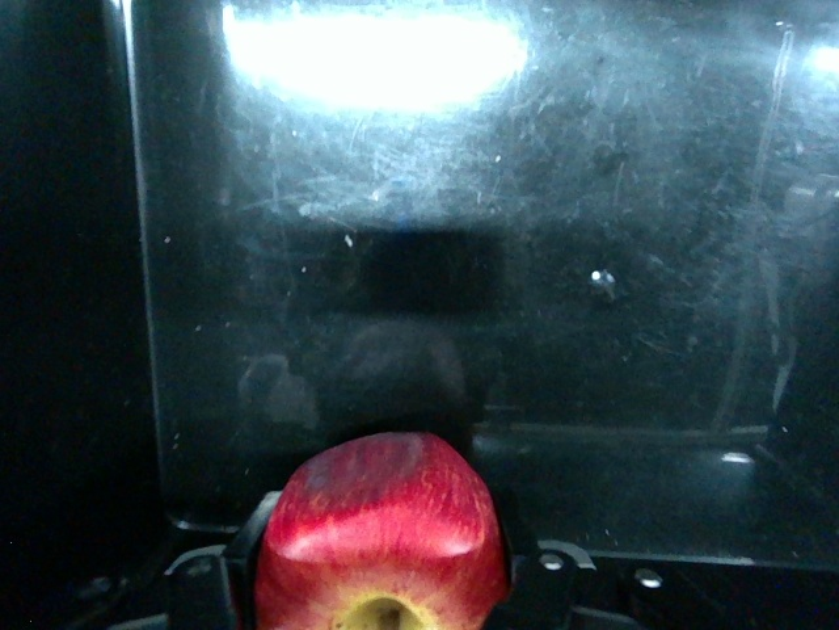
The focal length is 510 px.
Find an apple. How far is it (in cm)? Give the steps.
Pixel: (383, 537)
Opposite edges: (265, 531), (500, 531)
Apparent span = 500 - 265 = 235 px
Actual span ≈ 5.8 cm
Distance = focal length * actual span / apparent span = 510 * 5.8 / 235 = 12.6 cm
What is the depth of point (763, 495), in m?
0.179
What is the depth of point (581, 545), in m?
0.185
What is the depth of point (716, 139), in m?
0.147
